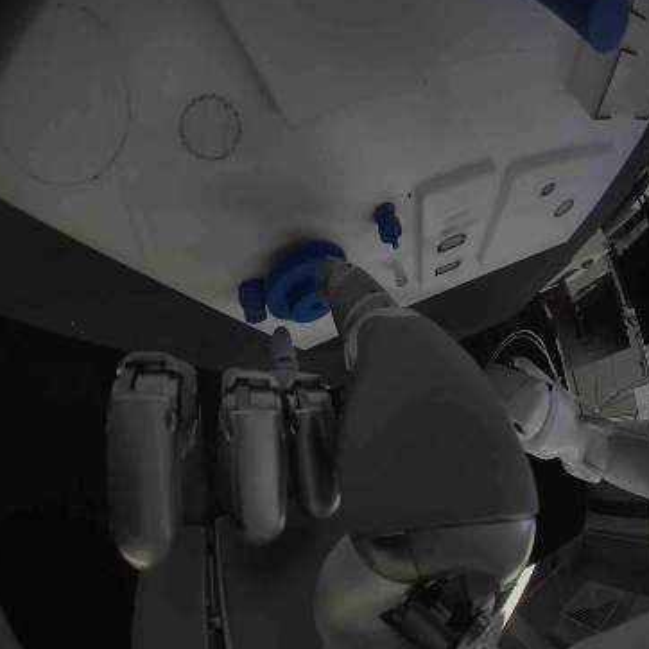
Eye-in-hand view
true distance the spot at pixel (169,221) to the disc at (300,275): 8.0 centimetres.
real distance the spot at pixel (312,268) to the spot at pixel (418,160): 7.9 centimetres.
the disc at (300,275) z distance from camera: 15.0 centimetres.
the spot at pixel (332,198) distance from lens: 12.3 centimetres.
